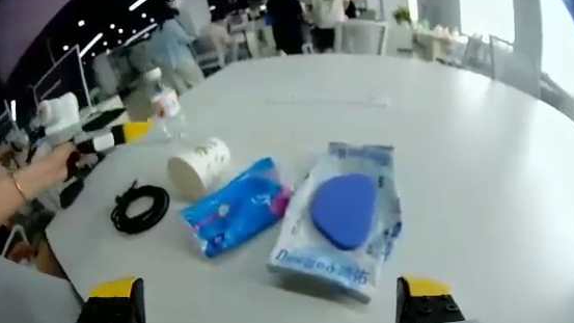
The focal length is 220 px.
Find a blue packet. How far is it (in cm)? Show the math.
Pixel: (238, 207)
Endpoints: (195, 238), (281, 182)
Size in the image = sqrt((281 - 195)^2 + (238 - 182)^2) = 103 px
Actual size ≈ 12.0 cm
Distance from the camera = focal length * actual size / size in the image = 220 * 12.0 / 103 = 25.6 cm
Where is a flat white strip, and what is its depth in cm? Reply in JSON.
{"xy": [326, 101], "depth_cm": 47.6}
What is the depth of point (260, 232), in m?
0.250
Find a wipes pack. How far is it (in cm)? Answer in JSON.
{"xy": [318, 249], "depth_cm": 20.6}
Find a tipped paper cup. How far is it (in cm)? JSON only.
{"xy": [199, 166], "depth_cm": 28.4}
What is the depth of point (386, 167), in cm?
26.5
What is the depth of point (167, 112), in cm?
43.2
